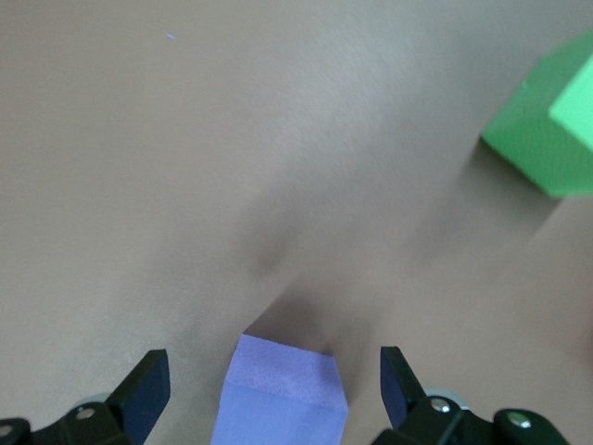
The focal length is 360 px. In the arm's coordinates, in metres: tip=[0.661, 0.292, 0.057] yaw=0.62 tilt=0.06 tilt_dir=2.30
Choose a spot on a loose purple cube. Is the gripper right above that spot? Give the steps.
Loose purple cube: pixel (280, 403)
Going straight down, the gripper lands at: (281, 315)
Offset right in the image ≈ 0.001 m
Offset up in the image ≈ -0.026 m
Image right, in the arm's axes = (cos(yaw), sin(yaw)) = (cos(0.62), sin(0.62)) = (0.814, 0.581)
Image up, in the arm's axes = (-sin(yaw), cos(yaw)) = (-0.581, 0.814)
Move = offset right × image right + offset up × image up = 0.001 × (0.814, 0.581) + (-0.026) × (-0.581, 0.814) = (0.016, -0.021) m
Goal = tip + move = (0.661, 0.292) + (0.016, -0.021) = (0.677, 0.271) m
Length of the move = √(0.016² + (-0.021)²) = 0.026 m
Lined up (within 0.02 m)? 0.026 ≥ 0.02, so no
